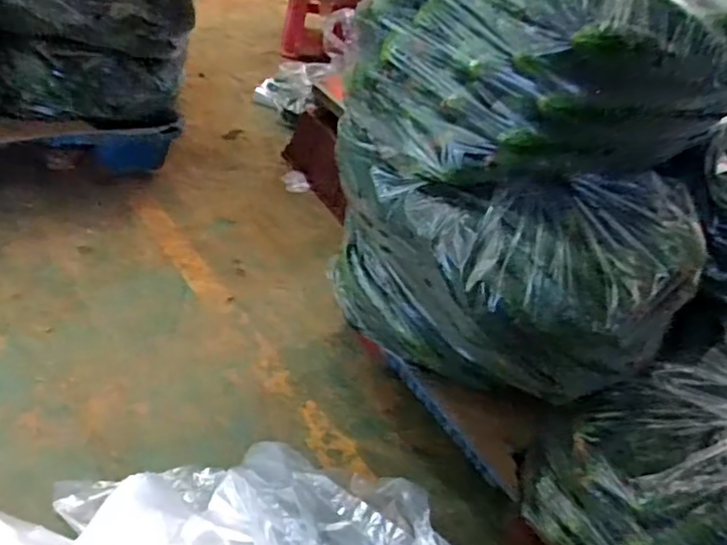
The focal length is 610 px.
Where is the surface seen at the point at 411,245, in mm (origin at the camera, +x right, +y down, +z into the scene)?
(55, -33, 775)

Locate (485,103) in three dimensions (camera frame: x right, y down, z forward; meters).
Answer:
(0.125, -0.178, 0.678)

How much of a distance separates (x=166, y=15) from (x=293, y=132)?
58.8cm

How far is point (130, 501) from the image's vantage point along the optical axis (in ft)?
2.401

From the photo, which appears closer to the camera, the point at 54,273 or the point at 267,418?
the point at 267,418

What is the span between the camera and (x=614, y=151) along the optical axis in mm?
755

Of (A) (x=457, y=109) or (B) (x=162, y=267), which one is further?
(B) (x=162, y=267)

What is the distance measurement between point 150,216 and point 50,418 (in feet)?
2.148

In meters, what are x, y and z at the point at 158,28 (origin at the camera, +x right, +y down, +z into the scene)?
(-0.459, -0.542, 1.317)

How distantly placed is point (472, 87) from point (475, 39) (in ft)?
0.161

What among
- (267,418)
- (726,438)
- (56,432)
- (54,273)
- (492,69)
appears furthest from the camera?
(54,273)

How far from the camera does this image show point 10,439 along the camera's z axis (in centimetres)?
93.1

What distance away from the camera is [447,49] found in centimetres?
69.7

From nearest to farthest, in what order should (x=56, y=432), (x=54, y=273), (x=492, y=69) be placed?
(x=492, y=69) < (x=56, y=432) < (x=54, y=273)

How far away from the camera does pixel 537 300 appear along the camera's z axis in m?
0.708

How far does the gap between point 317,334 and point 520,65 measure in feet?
2.374

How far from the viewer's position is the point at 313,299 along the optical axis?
1.338 m

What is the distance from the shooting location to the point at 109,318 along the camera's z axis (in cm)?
116.6

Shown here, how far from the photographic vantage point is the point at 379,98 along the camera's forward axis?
78.1cm

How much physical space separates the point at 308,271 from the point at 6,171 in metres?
0.737

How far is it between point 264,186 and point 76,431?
85.2 centimetres

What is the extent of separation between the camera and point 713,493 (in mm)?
758

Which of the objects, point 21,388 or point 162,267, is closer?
point 21,388
